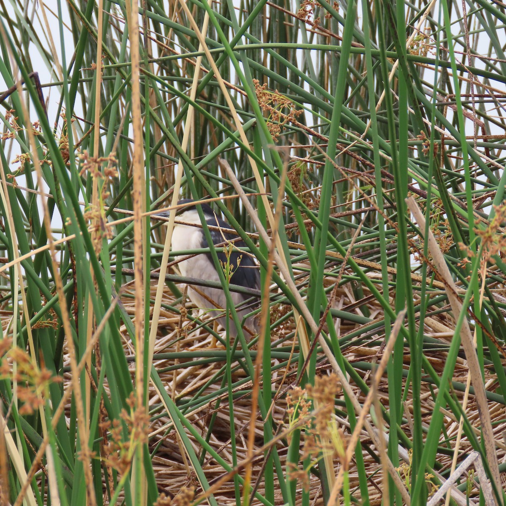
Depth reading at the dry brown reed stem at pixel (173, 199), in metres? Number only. 2.15
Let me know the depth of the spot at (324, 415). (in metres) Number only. 1.46
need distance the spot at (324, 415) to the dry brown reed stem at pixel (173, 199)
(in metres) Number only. 0.87
